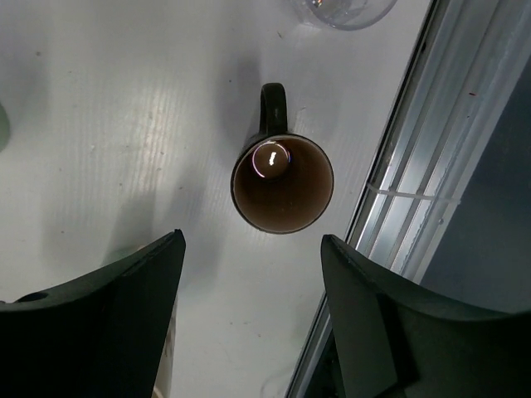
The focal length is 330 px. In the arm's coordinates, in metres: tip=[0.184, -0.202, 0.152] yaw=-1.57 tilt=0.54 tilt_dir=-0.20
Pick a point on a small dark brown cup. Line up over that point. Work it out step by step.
Small dark brown cup: pixel (283, 174)
Where the gripper would land: (243, 186)
Error right in the picture ≈ 0.038 m
Error up in the picture ≈ -0.008 m, after correcting for the viewing angle (in raw pixels, the point is above the landing spot)
Picture right, in the arm's axes = (cos(yaw), sin(yaw)) = (cos(-1.57), sin(-1.57)) = (0.001, -1.000)
Picture up, in the arm's axes = (-sin(yaw), cos(yaw)) = (1.000, 0.001)
Move = error right × picture right + error up × picture up = 0.038 × (0.001, -1.000) + (-0.008) × (1.000, 0.001) = (-0.008, -0.038) m
New position = tip + move = (0.184, -0.202) + (-0.008, -0.038) = (0.176, -0.240) m
Distance to move = √((-0.008)² + (-0.038)²) = 0.039 m
Lined up before the move (within 0.02 m)? 0.039 ≥ 0.02, so no
